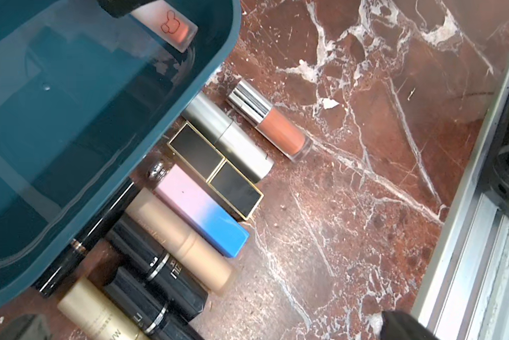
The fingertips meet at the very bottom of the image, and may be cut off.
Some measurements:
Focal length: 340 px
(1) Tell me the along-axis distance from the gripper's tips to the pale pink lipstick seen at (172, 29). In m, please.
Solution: Approx. 0.191 m.
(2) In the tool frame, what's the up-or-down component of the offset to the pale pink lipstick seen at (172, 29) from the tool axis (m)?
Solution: 0.040 m up.
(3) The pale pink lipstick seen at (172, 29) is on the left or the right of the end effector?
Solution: Left.
